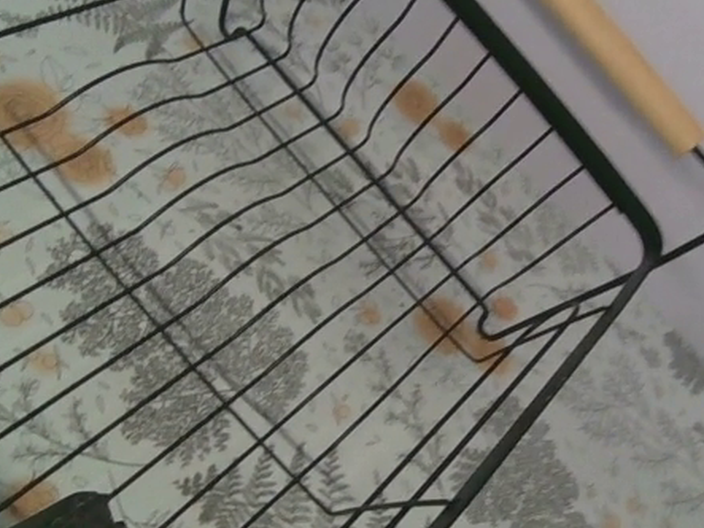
Seen from the camera, the spot at pixel 472,137 lies at a depth of 0.51 metres.
Seen from the camera, the rack near 239,217 lies at a depth of 0.44 metres.
Seen from the camera, the spot at pixel 240,97 lies at a depth of 0.47 metres.
